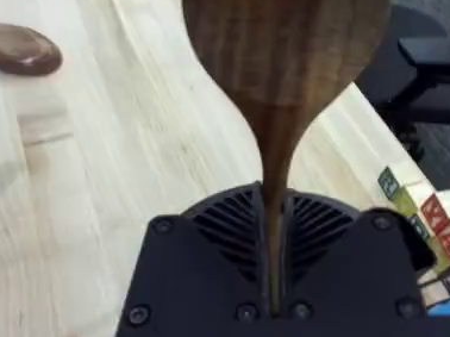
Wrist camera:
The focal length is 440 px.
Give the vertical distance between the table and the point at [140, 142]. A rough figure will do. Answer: Its height is 0 centimetres.
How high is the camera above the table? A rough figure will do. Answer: The camera is at 36 centimetres.
